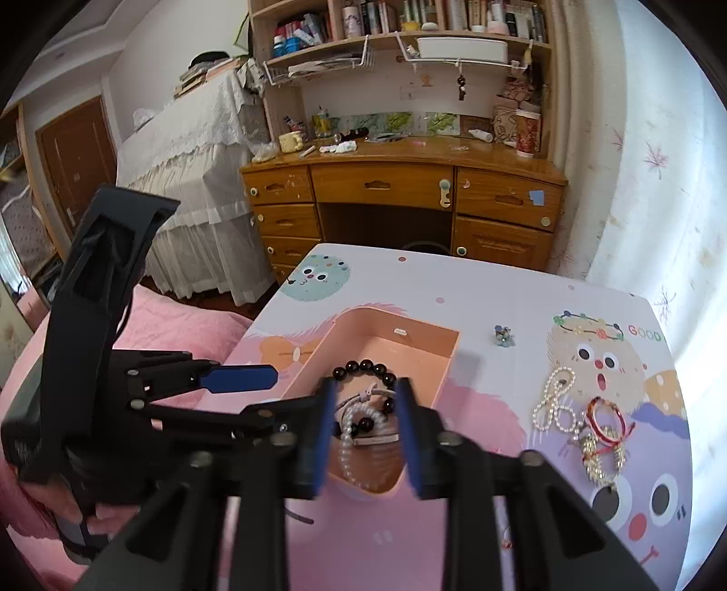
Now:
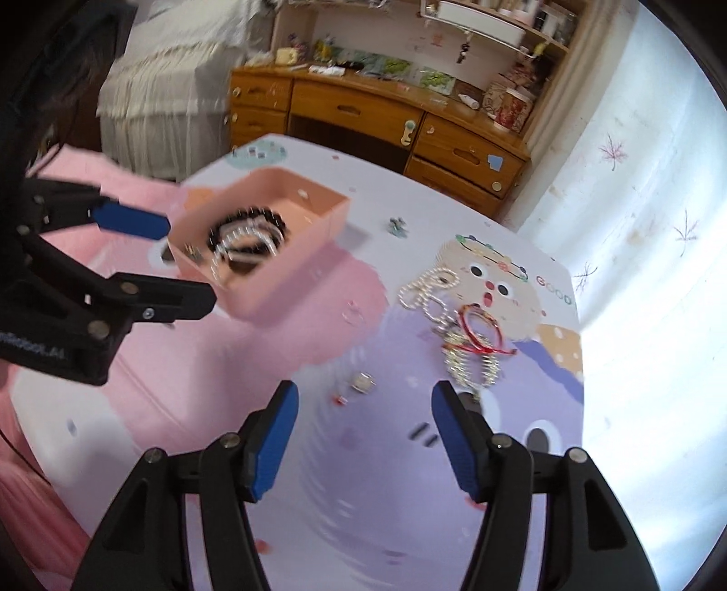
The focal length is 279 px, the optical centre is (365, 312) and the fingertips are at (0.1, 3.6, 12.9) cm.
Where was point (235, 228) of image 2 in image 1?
[348, 404]
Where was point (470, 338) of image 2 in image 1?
[601, 437]
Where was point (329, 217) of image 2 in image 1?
[449, 362]
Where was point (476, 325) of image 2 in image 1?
[601, 418]
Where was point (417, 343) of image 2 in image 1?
[561, 464]
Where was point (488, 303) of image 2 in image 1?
[602, 385]
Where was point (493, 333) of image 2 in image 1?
[616, 420]
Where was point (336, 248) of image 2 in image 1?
[456, 386]
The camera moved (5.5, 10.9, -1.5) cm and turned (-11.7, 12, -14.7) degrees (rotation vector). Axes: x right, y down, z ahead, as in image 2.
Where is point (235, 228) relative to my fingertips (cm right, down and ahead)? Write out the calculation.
Match in image 1: (348, 404)
Lens distortion: too large to triangulate
Depth ≈ 26.1 cm
Right of the camera ≈ -13.7 cm
Down from the camera ≈ -8.9 cm
Offset = (right, down, depth) - fingertips = (-13.7, -8.9, 26.1) - (0.1, 3.6, 12.9) = (-13.8, -12.5, 13.2) cm
Between the fingers? no
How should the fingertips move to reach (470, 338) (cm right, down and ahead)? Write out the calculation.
Match in image 1: (601, 437)
Lens distortion: too large to triangulate
Depth ≈ 26.6 cm
Right of the camera ≈ 10.5 cm
Down from the camera ≈ 2.5 cm
Offset = (right, down, depth) - fingertips = (10.5, 2.5, 26.6) - (0.1, 3.6, 12.9) = (10.4, -1.1, 13.7) cm
Between the fingers? no
